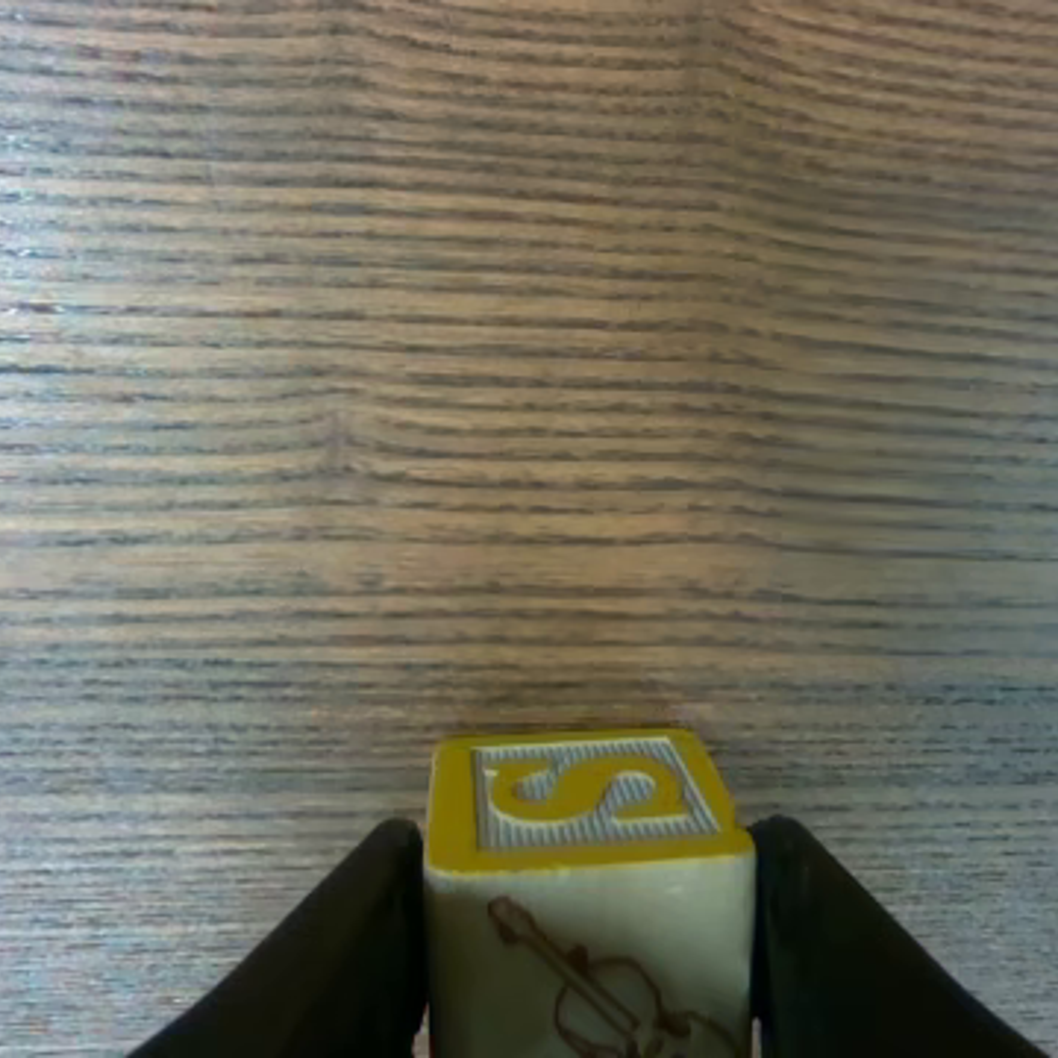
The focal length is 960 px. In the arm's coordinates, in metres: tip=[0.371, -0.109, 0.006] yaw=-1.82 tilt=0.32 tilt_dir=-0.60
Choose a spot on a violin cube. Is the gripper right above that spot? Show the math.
Violin cube: at (589, 856)
Where the gripper would land: (585, 868)
Offset right in the image ≈ -0.001 m
Offset up in the image ≈ 0.007 m
Image right, in the arm's axes = (cos(yaw), sin(yaw)) = (cos(-1.82), sin(-1.82)) = (-0.247, -0.969)
Image up, in the arm's axes = (-sin(yaw), cos(yaw)) = (0.969, -0.247)
Move = offset right · image right + offset up · image up = -0.001 · (-0.247, -0.969) + 0.007 · (0.969, -0.247) = (0.007, -0.001) m
New position = tip + move = (0.371, -0.109) + (0.007, -0.001) = (0.378, -0.110) m
Length of the move = √(0.007² + (-0.001)²) = 0.007 m
Lined up (within 0.02 m)? 0.007 < 0.02, so yes
